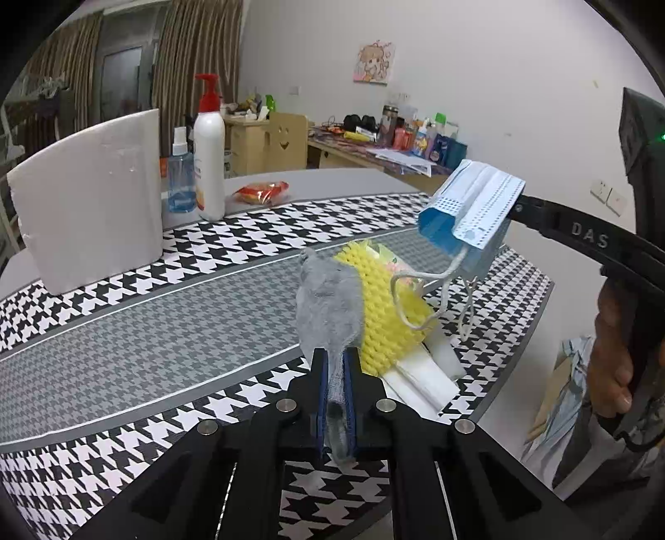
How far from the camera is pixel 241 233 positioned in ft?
0.97

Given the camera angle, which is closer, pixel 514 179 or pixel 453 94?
pixel 514 179

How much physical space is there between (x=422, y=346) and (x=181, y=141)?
1.237 ft

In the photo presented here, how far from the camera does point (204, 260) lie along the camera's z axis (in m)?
0.25

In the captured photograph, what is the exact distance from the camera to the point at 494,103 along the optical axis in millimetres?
740

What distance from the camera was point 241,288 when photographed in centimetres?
22.6

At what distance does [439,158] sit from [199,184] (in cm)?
109.8

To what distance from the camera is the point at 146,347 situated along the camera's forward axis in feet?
0.52

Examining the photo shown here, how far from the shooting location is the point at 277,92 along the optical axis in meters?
1.91

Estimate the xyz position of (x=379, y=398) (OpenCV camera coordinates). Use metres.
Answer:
(0.016, 0.039, 0.084)

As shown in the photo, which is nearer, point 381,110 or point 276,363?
point 276,363

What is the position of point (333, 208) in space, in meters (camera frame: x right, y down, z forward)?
(-0.002, -0.126, 0.389)

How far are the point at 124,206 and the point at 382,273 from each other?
0.25 m

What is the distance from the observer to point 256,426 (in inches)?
2.63

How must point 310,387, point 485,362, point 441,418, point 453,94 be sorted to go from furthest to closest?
point 453,94 → point 485,362 → point 441,418 → point 310,387

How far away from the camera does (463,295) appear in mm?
274

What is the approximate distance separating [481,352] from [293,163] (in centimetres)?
111.4

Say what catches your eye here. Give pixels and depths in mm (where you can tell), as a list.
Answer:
- grey sock (328, 298)
- blue spray bottle (181, 178): 291 mm
- houndstooth tablecloth (125, 324): 167 mm
- yellow knitted cloth (385, 320): 174 mm
